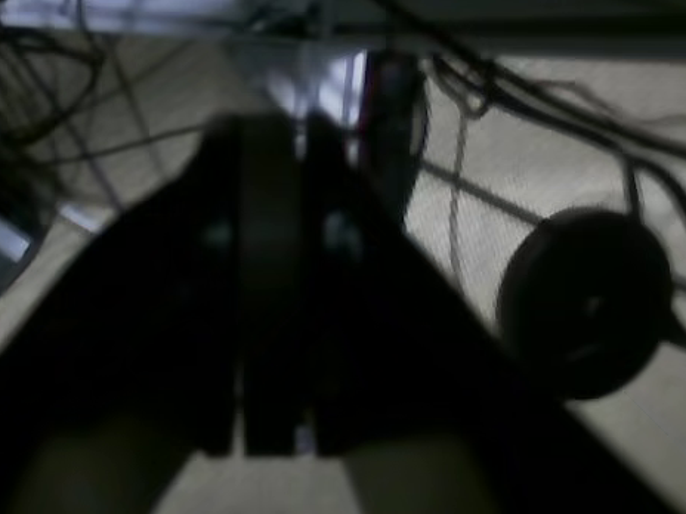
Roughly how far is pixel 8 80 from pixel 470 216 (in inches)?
18.83

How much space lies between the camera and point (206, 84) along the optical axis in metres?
0.670

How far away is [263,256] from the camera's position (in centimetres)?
9.6

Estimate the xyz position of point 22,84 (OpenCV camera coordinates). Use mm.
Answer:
(-257, -138, 612)

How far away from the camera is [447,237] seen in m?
0.852

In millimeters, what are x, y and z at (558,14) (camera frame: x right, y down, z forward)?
(103, -118, 391)

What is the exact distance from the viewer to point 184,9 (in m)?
0.638

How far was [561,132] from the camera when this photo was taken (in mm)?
865

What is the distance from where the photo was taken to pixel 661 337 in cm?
95.4

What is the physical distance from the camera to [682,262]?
0.955 meters

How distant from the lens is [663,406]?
0.995m

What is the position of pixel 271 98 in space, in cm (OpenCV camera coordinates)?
(-6.4, -13.9, 68.7)

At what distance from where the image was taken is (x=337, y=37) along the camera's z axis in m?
0.661
